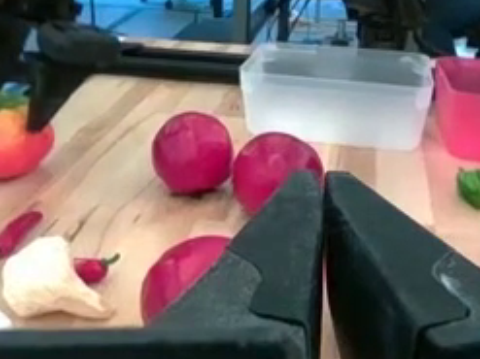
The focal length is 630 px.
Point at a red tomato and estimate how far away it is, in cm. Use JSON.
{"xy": [4, 152], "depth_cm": 49.7}
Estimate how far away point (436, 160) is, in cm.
58.2
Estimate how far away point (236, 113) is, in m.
0.686
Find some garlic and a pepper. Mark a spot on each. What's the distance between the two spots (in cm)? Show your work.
Garlic: at (43, 284), depth ≈ 35.2 cm
Pepper: at (34, 216), depth ≈ 45.5 cm
Gap across the image ≈ 4.7 cm
Depth gap = 45.5 - 35.2 = 10.3 cm
Straight-line distance = sqrt(gap across the image^2 + depth gap^2) = sqrt(4.7^2 + 10.3^2) = 11.3 cm
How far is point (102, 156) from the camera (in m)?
0.571
